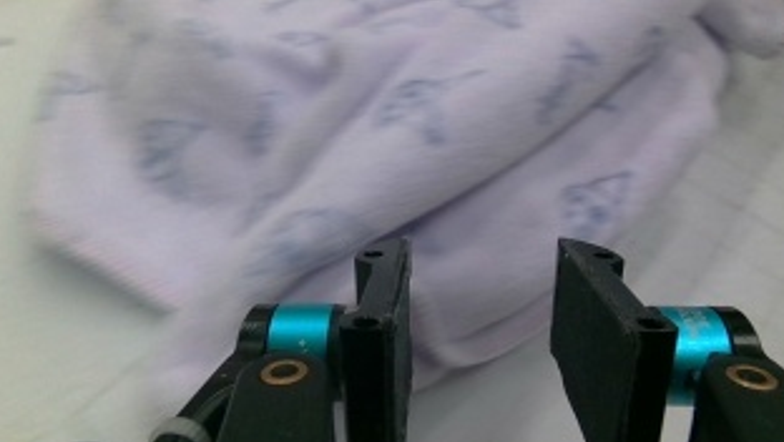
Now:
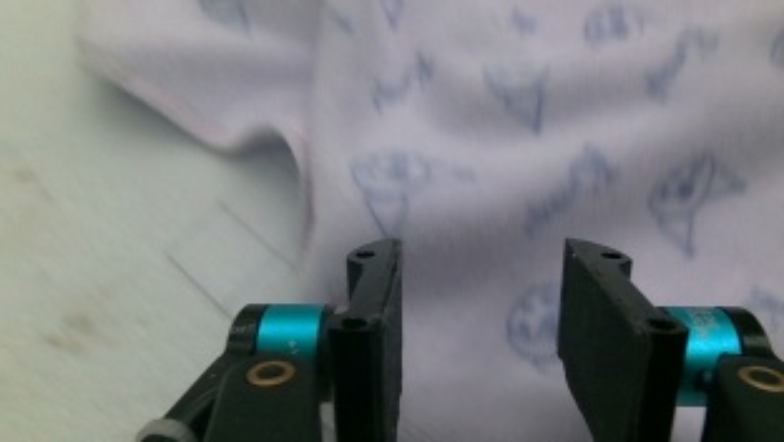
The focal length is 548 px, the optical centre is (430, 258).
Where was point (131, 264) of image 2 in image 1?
[40, 432]
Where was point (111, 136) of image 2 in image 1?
[36, 298]
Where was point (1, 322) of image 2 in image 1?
out of view
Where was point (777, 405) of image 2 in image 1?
on the gripper
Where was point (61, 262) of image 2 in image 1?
out of view
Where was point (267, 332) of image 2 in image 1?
on the gripper
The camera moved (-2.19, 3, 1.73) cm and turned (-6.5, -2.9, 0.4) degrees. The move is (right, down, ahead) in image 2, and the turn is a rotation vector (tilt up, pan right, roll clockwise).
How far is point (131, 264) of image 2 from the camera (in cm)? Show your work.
In image 1: (40, 432)
Lens distortion: small
With the camera's turn undone = (40, 432) rotated by (6.5, 2.9, -0.4) degrees = (91, 364)
Parallax in y = 364 - 264 = 100 px
Pixels from centre = 364 - 258 = 106 px
Depth = (focal length * move down - pixels from centre * move ahead) / parallax = (548 * 3 - 106 * 1.73) / 100 = (1644 - 183.38) / 100 = 1460.62 / 100 = 14.6 cm
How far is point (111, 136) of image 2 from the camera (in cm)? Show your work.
In image 1: (36, 298)
Lens distortion: small
With the camera's turn undone = (36, 298) rotated by (6.5, 2.9, -0.4) degrees = (77, 238)
Parallax in y = 238 - 136 = 102 px
Pixels from centre = 238 - 258 = -20 px
Depth = (focal length * move down - pixels from centre * move ahead) / parallax = (548 * 3 - (-20) * 1.73) / 102 = (1644 - (-34.6)) / 102 = 1678.6 / 102 = 16.5 cm
